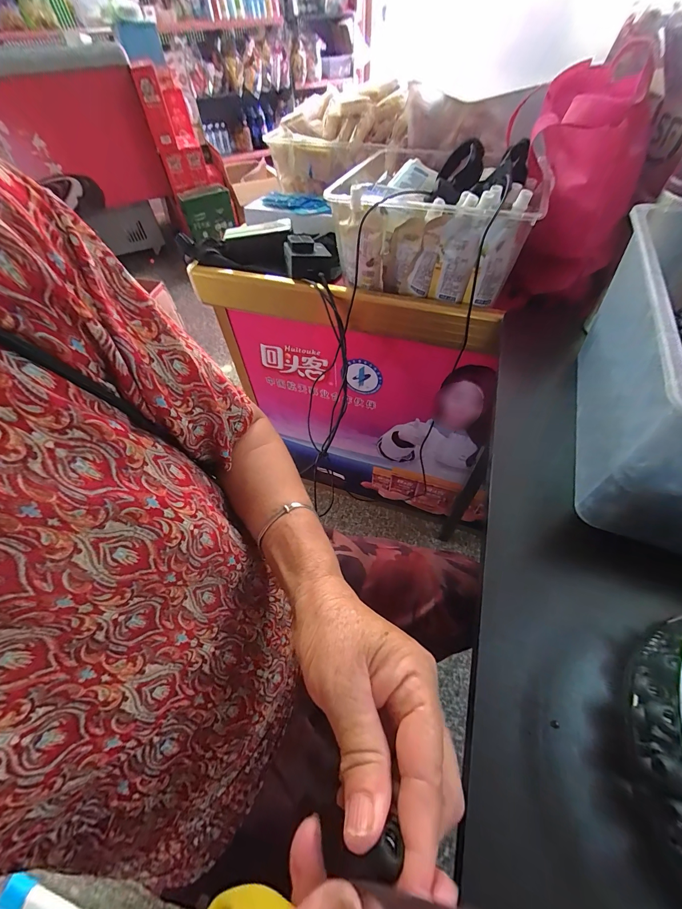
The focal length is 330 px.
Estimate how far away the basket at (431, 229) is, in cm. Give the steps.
Endpoints: (323, 195), (524, 245)
Physical size ~ 34.5 cm
Size in pixels = sqrt((524 - 323)**2 + (245 - 195)**2) = 207 px
Depth = focal length * physical size / size in pixels = 330 * 34.5 / 207 = 55.0 cm
